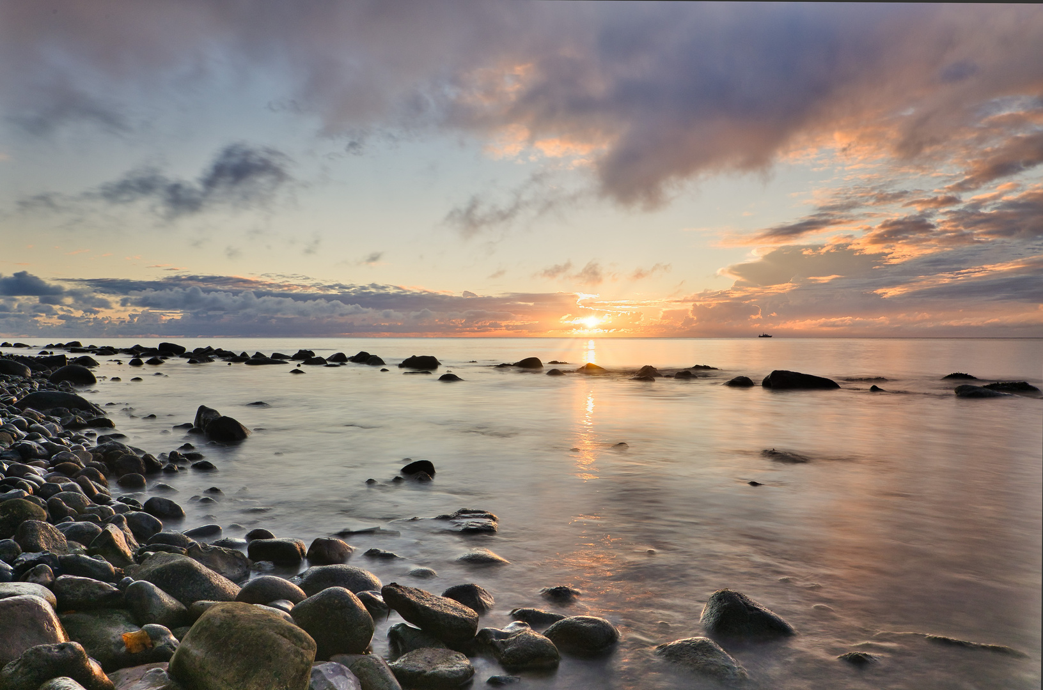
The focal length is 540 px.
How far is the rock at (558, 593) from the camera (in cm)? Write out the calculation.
Edge pixels: (540, 594), (581, 594)
Actual span: about 35.5 cm
Apparent span = 581 - 540 = 41 px
Distance = focal length * actual span / apparent span = 540 * 35.5 / 41 = 467.6 cm
